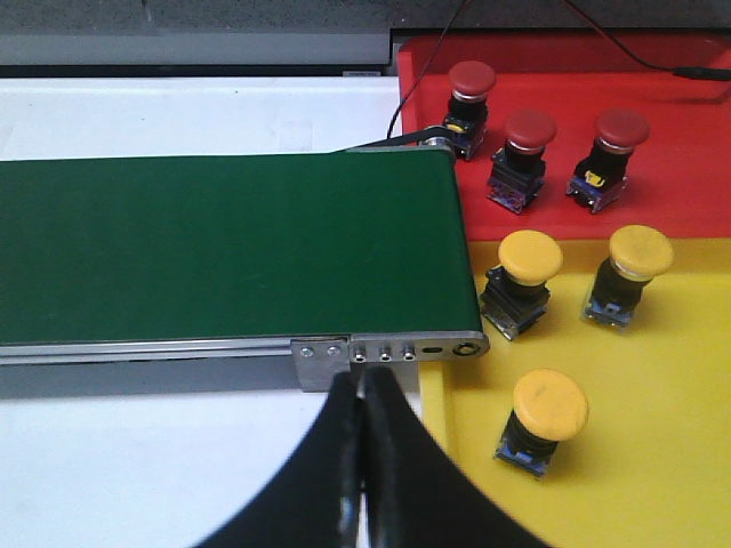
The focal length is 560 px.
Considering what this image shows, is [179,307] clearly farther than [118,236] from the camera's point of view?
No

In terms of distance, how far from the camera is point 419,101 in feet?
1.757

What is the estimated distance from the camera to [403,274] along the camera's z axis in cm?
34.2

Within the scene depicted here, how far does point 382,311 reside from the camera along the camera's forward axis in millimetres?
327

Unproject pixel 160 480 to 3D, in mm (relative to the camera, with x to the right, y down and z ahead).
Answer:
(-122, 132, 342)

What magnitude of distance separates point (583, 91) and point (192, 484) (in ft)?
1.588

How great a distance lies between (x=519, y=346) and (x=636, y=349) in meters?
0.079

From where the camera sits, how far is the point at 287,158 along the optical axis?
40.2 cm

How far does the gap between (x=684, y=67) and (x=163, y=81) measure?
0.493 meters

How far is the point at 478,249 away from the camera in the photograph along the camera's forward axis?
409mm

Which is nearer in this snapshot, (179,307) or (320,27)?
(179,307)

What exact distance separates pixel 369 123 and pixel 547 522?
363mm

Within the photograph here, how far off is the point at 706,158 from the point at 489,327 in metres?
0.268

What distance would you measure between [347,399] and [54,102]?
22.74 inches

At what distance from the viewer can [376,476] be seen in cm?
8.3

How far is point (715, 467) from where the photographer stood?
1.103 ft

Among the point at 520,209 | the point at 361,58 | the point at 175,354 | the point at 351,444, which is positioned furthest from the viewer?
the point at 361,58

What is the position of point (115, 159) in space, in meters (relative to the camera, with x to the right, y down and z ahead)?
(-0.174, -0.072, 0.401)

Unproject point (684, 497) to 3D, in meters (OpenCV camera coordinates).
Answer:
(0.186, 0.136, 0.327)

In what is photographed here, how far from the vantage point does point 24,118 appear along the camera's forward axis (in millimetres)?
545

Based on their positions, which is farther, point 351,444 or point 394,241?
point 394,241

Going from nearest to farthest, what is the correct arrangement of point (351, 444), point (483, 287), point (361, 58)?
point (351, 444) → point (483, 287) → point (361, 58)

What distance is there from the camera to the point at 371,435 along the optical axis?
3.51 inches
